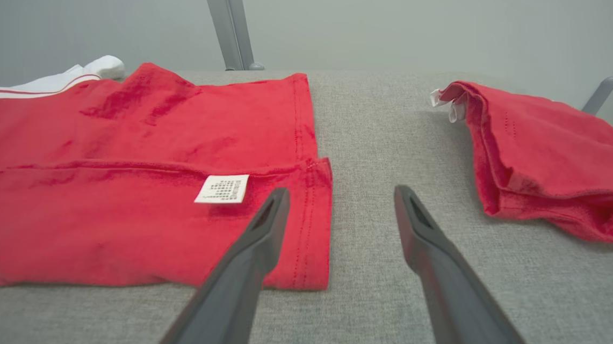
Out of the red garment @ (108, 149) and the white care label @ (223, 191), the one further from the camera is the red garment.
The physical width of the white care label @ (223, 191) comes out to 1.1 inches.
